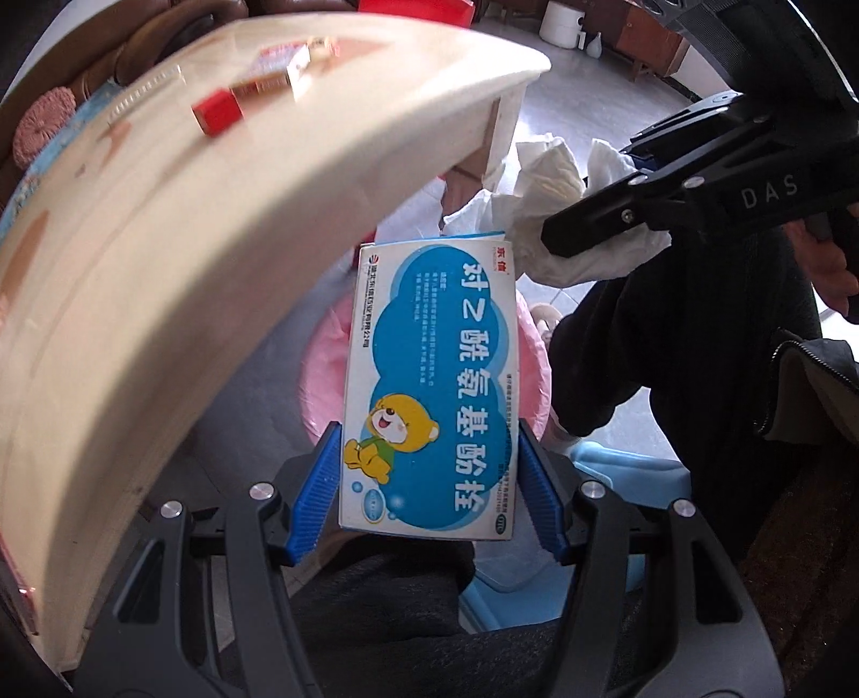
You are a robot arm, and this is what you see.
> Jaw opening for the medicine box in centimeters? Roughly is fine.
6
